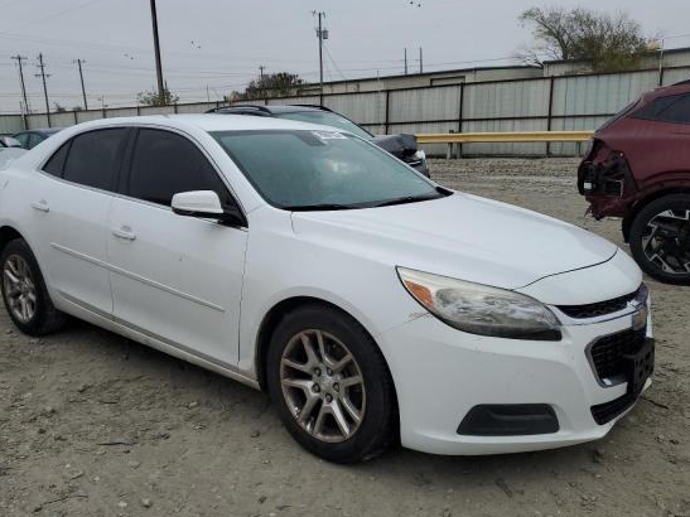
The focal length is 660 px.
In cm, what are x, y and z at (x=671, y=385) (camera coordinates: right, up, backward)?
(182, -71, -362)

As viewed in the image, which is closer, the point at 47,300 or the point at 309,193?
the point at 309,193

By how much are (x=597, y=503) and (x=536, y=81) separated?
20.8 m

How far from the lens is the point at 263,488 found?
2741mm

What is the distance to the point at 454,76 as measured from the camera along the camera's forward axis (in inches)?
1305

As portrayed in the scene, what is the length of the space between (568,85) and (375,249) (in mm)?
20137

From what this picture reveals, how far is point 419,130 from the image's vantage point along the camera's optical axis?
24.1 meters

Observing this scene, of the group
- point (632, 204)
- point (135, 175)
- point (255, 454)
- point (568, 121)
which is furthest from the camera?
point (568, 121)

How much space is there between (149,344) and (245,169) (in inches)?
45.2

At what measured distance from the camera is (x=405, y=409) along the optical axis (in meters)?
2.58

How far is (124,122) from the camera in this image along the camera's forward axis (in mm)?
4079

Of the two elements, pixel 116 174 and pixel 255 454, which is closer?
pixel 255 454

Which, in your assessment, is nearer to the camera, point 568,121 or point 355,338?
point 355,338

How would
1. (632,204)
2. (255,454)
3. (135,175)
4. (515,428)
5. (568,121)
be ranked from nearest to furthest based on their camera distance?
(515,428), (255,454), (135,175), (632,204), (568,121)

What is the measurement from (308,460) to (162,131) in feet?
6.68

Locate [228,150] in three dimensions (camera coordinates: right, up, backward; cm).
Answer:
(-61, 56, -345)

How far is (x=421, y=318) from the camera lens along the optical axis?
2.50 meters

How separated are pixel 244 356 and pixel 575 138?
1576 cm

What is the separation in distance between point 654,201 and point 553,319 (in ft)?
12.4

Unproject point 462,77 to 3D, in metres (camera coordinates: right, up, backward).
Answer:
(5.87, 9.05, -32.90)

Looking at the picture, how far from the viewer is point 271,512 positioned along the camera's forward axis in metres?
2.58

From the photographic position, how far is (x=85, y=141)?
169 inches

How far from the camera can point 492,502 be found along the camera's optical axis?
8.58ft
